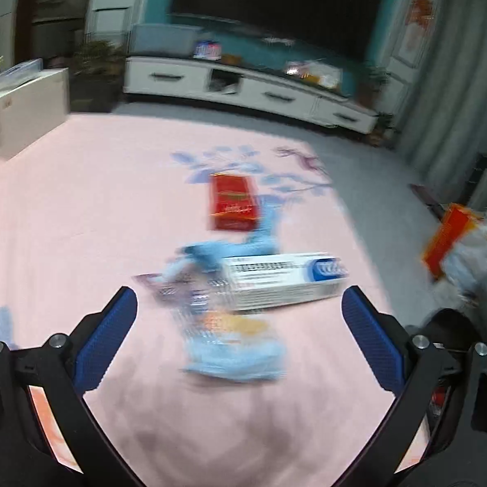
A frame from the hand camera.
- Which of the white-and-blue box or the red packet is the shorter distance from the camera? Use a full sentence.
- Between the white-and-blue box and the red packet, the one closer to the camera is the white-and-blue box.
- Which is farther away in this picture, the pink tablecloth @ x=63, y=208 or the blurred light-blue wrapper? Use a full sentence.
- From the camera's viewpoint, the farther of the pink tablecloth and the blurred light-blue wrapper is the pink tablecloth.
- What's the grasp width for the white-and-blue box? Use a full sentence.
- For the white-and-blue box, the width is 5.1 cm.
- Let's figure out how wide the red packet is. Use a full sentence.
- From the image, the width of the red packet is estimated at 6.0 cm.
